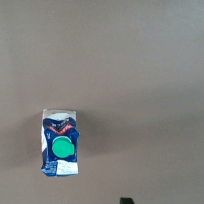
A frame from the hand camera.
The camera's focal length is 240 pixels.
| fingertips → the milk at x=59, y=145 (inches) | 9.0 |
